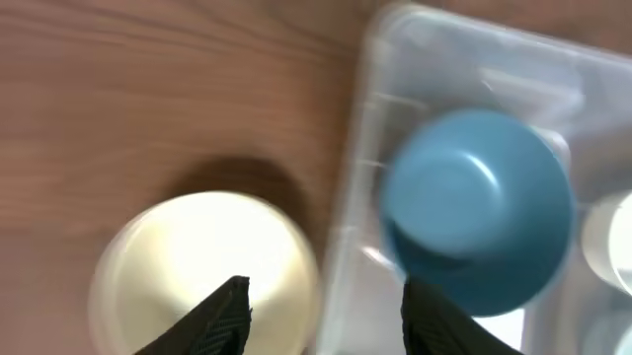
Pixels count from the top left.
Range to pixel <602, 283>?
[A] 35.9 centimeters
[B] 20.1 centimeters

[A] 35.9 centimeters

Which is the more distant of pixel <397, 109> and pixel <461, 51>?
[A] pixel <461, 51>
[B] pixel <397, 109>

[B] pixel <397, 109>

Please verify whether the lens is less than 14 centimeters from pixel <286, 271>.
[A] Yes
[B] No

[B] No

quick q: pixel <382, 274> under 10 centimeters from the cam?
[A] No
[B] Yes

[A] No

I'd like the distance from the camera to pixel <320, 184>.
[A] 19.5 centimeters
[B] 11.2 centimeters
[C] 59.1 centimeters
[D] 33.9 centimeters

[D] 33.9 centimeters

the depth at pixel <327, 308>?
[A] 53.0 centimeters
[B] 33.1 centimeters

[B] 33.1 centimeters

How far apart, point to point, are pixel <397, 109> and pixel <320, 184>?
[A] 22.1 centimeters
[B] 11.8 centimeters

[B] 11.8 centimeters

